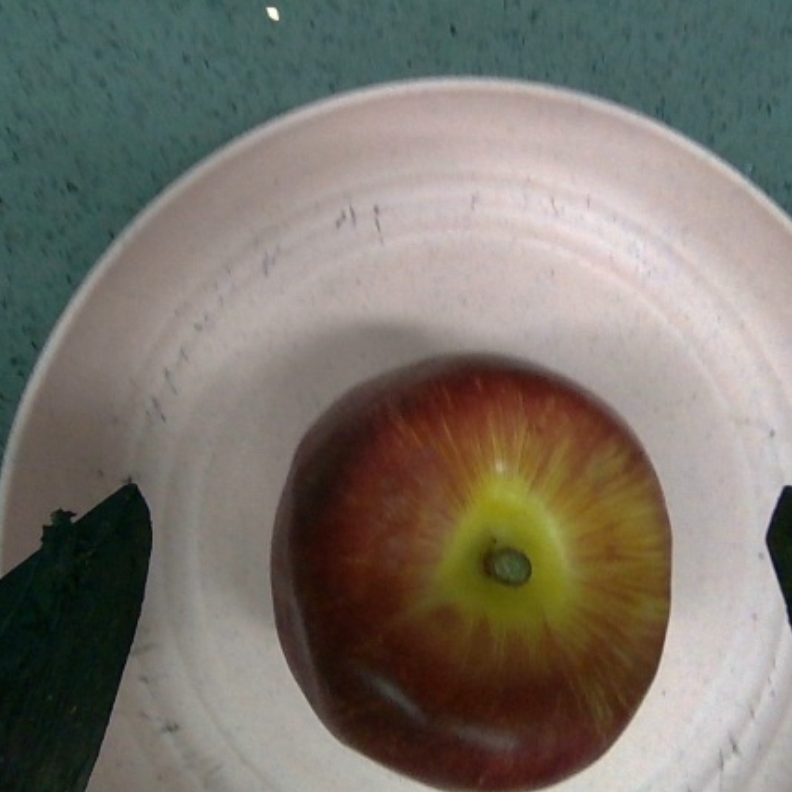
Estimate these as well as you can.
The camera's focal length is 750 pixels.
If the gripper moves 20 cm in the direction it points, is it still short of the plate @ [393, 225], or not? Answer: no
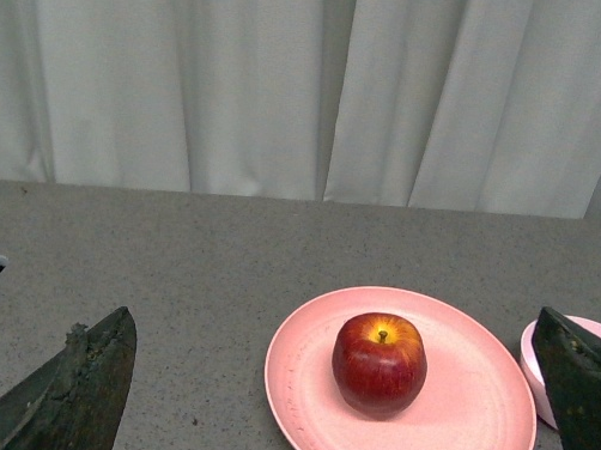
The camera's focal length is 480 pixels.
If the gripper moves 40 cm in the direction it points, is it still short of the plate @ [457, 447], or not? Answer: no
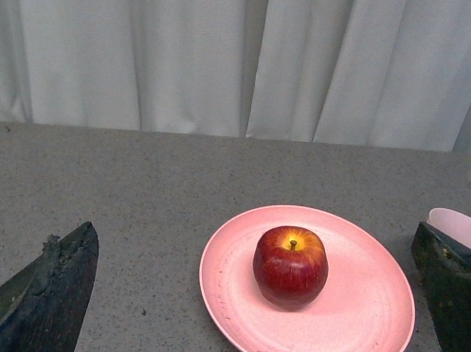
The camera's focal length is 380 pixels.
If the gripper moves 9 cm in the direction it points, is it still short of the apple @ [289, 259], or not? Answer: yes
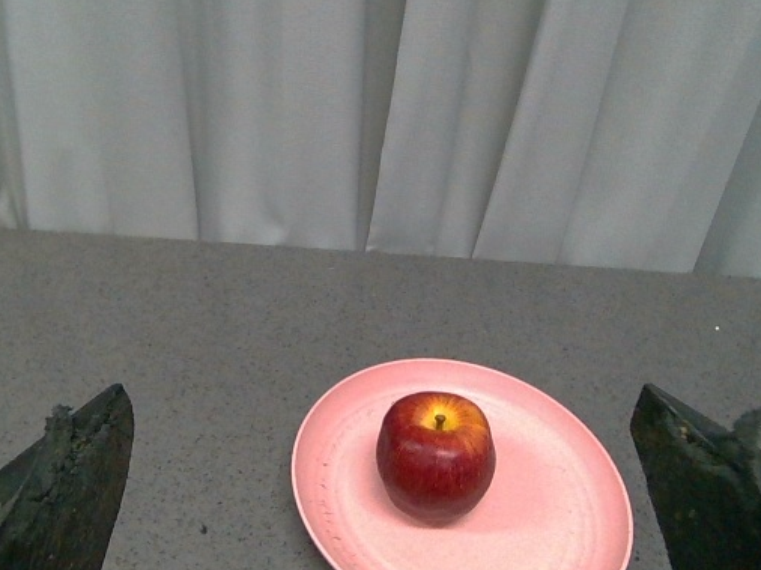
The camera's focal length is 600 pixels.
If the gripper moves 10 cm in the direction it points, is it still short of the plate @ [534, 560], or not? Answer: yes
